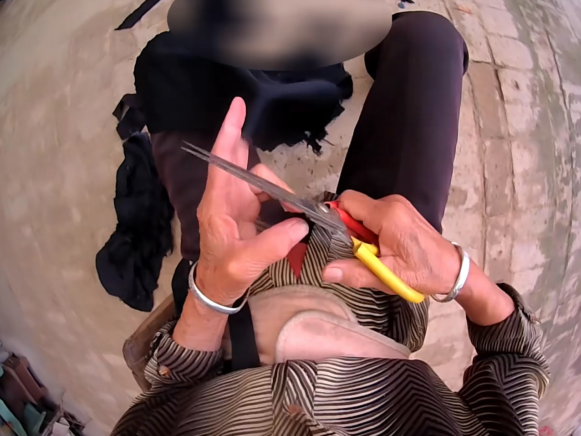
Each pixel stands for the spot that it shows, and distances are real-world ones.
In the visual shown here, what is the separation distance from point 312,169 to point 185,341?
586 mm

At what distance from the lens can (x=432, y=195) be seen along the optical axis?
1.007 feet

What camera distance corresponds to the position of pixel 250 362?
263 mm

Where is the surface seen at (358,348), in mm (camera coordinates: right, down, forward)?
(71, 135, 263)

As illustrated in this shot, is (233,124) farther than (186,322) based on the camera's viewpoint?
No

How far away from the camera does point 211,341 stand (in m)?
0.26

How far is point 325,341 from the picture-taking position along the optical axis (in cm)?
26.1

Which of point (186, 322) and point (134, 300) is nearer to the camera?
point (186, 322)

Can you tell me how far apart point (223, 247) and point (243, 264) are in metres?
0.02

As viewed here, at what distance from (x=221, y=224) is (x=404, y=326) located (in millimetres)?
235

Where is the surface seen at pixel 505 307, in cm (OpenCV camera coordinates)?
(21.9, 8.5, 21.1)

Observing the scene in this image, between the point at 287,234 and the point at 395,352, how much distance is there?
0.706 ft

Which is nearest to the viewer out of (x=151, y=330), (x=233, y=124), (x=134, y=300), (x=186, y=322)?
(x=233, y=124)

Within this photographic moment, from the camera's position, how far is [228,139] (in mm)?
195

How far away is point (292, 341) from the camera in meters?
0.26

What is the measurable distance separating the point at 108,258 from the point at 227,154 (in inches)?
34.14

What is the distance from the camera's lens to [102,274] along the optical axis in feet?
2.83

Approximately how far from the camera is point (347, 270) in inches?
7.68

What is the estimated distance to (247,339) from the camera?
27.8cm

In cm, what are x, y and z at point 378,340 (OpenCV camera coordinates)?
(9.8, 13.4, 27.8)

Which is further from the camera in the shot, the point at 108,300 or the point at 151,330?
the point at 108,300

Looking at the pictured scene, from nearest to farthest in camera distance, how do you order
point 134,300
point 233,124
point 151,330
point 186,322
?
point 233,124, point 186,322, point 151,330, point 134,300

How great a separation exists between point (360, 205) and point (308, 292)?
0.396 ft
